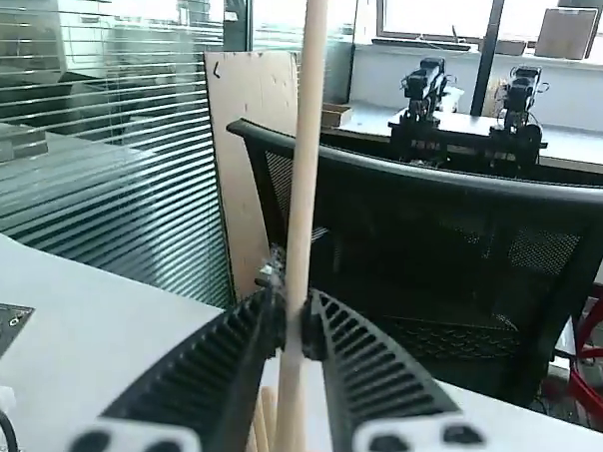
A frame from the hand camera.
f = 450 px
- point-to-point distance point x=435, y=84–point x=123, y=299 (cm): 77
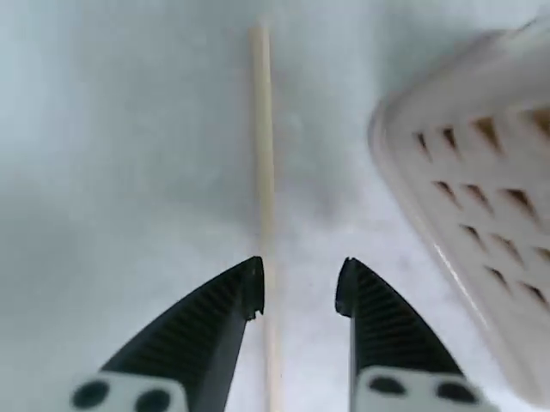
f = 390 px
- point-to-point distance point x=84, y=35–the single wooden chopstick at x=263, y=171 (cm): 8
